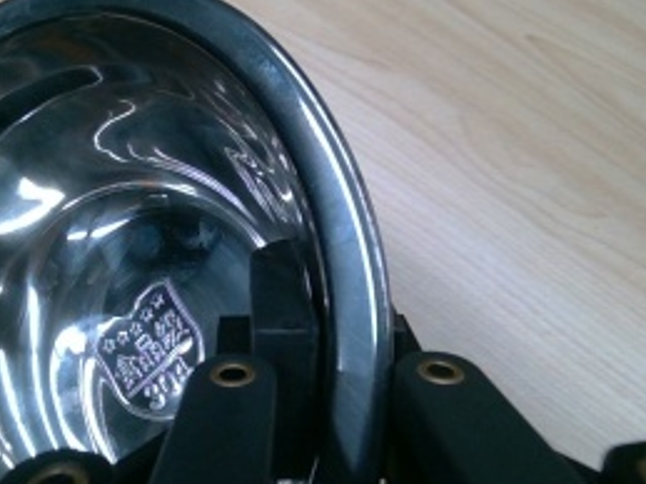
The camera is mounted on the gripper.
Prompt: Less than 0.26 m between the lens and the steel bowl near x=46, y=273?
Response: Yes.

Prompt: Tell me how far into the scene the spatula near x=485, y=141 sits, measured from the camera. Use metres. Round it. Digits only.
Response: Can't see any spatula.

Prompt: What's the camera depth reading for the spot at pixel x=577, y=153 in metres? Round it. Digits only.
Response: 0.26

